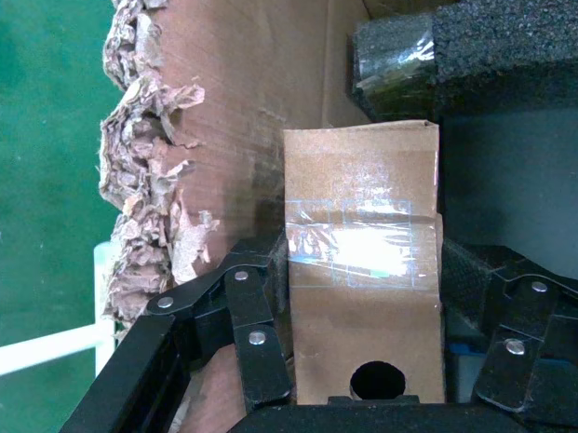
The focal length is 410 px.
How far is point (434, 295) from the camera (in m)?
0.136
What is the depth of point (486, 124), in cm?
32.1
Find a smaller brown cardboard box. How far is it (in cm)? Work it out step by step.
Pixel: (359, 169)
Endpoints: (360, 126), (366, 363)
Size in pixels = √((366 − 360)² + (363 − 126)²) = 237 px
Real size ≈ 8.2 cm
Distance from the camera = focal length × real size / size in pixels = 410 × 8.2 / 237 = 14.2 cm
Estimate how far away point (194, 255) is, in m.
0.129
